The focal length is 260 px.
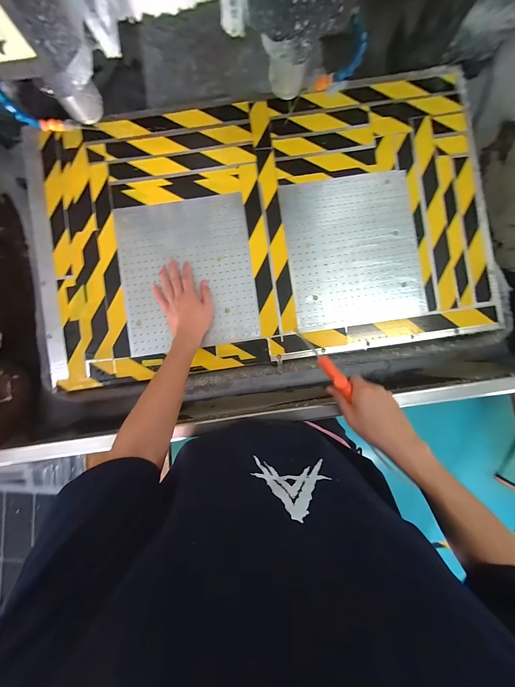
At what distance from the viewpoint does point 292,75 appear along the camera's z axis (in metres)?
0.445

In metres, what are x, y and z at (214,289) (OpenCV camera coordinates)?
(-0.094, -0.121, 0.566)

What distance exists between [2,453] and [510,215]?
137.9cm

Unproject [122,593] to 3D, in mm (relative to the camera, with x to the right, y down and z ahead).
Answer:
(-131, 242, 248)

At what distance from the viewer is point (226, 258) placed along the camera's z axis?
565 millimetres

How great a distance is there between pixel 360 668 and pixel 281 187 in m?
0.841

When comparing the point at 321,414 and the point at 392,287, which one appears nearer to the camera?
the point at 321,414

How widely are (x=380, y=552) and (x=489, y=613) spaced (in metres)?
0.135

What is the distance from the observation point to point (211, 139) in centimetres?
57.5

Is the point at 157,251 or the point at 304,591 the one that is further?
the point at 157,251

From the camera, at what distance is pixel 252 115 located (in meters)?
0.568

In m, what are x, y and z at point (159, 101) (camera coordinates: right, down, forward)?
(-0.253, -0.621, 0.657)

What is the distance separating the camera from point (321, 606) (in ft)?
1.353

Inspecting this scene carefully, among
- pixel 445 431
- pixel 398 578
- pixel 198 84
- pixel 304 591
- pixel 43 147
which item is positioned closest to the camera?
pixel 398 578

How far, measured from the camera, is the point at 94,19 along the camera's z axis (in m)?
0.365

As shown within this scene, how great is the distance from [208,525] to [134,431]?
0.542 ft

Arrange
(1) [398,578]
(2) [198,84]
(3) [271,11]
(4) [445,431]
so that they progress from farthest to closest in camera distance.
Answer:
(4) [445,431] > (2) [198,84] > (1) [398,578] > (3) [271,11]

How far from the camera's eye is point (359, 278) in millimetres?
566

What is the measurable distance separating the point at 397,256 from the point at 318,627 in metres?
0.699

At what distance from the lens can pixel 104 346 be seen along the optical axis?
1.864ft

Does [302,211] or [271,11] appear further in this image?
[302,211]

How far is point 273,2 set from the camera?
1.011 feet

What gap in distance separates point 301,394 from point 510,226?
77.4 cm
